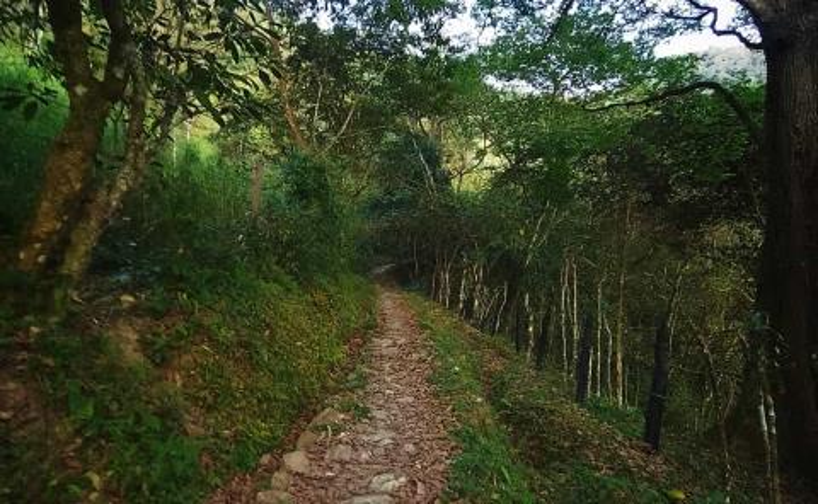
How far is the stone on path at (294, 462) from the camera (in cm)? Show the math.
Edge pixels: (282, 462), (309, 462)
True size ≈ 23.2 cm
Apparent size = 309 − 282 = 27 px
Focal length ≈ 560 px
Depth = focal length × true size / apparent size = 560 × 23.2 / 27 = 481.2 cm
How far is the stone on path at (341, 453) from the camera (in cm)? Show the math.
Edge pixels: (327, 452), (353, 452)
True size ≈ 23.6 cm
Apparent size = 353 − 327 = 26 px
Depth = focal length × true size / apparent size = 560 × 23.6 / 26 = 508.3 cm
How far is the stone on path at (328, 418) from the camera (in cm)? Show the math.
Edge pixels: (309, 424), (343, 414)
True size ≈ 37.0 cm
Apparent size = √((343 − 309)² + (424 − 414)²) = 35 px
Depth = focal length × true size / apparent size = 560 × 37.0 / 35 = 592.0 cm
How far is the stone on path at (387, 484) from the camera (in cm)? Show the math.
Edge pixels: (369, 483), (405, 483)
True size ≈ 29.8 cm
Apparent size = 405 − 369 = 36 px
Depth = focal length × true size / apparent size = 560 × 29.8 / 36 = 463.6 cm
